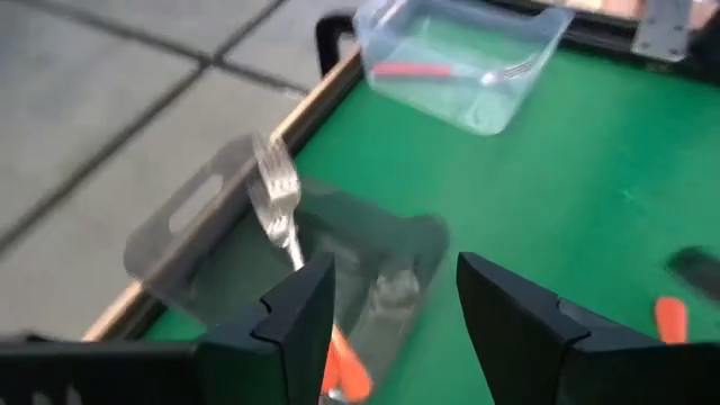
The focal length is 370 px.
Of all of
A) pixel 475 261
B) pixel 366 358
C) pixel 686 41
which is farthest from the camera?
pixel 686 41

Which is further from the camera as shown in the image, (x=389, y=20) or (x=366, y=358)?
(x=389, y=20)

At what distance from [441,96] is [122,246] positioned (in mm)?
1366

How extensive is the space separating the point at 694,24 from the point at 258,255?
55.7 centimetres

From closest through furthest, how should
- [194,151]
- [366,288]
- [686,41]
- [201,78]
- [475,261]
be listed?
[475,261] < [366,288] < [686,41] < [194,151] < [201,78]

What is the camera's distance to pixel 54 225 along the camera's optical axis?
4.557ft

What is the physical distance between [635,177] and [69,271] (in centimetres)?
163.1

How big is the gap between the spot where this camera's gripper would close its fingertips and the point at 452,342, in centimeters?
20.0

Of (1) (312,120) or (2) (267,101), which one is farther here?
(2) (267,101)

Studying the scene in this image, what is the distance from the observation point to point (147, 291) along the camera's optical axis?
303 mm

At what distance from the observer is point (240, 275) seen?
1.044ft

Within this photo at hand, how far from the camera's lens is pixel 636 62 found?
0.427 metres

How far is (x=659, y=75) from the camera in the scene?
0.417 m

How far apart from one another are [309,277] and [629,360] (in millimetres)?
62

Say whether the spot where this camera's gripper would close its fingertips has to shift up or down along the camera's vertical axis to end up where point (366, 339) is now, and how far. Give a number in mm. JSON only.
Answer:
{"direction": "down", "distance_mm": 84}

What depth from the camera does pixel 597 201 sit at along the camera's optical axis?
33.6 centimetres

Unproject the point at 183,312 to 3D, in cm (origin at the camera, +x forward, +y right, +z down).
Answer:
(29.5, -14.6, 8.6)

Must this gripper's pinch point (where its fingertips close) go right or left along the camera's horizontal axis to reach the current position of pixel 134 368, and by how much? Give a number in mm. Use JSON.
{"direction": "left", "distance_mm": 32}

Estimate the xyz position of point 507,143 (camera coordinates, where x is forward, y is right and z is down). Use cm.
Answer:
(38.0, 15.1, -6.5)

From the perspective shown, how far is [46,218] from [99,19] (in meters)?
1.436

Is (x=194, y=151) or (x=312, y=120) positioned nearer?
(x=312, y=120)

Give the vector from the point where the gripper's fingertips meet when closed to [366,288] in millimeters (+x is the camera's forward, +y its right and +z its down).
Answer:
(195, -8, 50)

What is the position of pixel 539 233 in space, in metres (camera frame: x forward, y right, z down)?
(0.323, 0.156, 0.025)

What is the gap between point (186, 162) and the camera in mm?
1510

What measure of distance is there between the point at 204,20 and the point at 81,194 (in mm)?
1187

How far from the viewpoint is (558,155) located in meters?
0.367

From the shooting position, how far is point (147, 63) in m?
1.885
